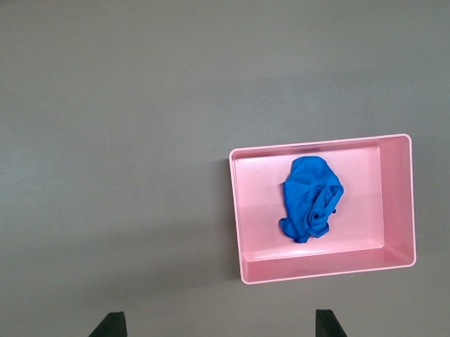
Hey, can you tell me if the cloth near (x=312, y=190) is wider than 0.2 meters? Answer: no
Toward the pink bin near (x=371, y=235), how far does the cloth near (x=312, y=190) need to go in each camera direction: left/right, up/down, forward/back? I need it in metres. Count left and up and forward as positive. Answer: (-0.136, -0.094, 0.055)
